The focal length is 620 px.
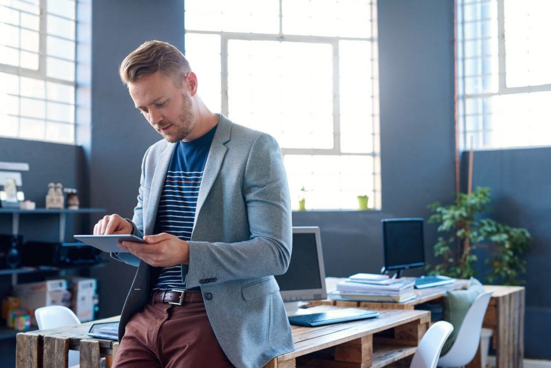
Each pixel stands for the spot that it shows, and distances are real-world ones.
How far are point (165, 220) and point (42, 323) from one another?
4.97 feet

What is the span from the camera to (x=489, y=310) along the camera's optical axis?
14.7 ft

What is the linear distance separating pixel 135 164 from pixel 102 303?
3.97ft

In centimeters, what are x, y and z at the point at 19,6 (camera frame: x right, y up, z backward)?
(-205, 142, -501)

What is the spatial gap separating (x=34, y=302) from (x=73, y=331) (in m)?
2.35

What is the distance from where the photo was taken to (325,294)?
305cm

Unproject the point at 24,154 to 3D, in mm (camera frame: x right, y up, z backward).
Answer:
(-1950, 228, -4852)

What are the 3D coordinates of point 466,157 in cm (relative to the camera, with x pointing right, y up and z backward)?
(185, 26, -606)

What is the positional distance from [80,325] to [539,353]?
4439 millimetres

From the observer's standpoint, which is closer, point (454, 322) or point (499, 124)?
point (454, 322)

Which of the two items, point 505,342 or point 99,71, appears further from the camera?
point 99,71

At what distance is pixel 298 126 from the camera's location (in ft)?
20.1

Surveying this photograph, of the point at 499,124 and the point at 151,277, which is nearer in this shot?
the point at 151,277

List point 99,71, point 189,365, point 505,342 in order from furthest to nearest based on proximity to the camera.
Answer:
point 99,71
point 505,342
point 189,365

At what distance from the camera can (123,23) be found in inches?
214

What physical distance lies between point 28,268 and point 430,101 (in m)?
3.92

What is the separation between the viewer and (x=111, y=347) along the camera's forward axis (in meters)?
2.22

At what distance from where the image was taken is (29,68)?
509 centimetres

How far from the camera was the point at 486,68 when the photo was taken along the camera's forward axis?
20.1 feet

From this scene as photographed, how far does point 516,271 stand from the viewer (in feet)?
18.6

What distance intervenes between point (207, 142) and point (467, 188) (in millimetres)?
4694

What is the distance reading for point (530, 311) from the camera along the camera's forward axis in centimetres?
562

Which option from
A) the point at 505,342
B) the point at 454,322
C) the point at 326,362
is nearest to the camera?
the point at 326,362
